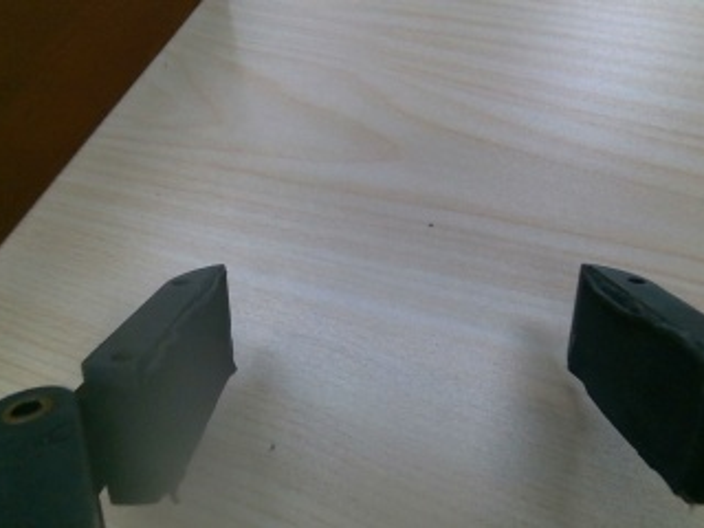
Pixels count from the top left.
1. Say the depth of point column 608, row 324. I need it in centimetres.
8.0 cm.
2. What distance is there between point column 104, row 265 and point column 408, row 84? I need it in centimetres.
10.7 cm.
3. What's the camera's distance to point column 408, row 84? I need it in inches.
6.2 in.
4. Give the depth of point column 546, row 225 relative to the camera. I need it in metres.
0.131 m.
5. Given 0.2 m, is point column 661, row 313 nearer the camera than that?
Yes.
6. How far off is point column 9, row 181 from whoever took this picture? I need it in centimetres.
13.3 cm.
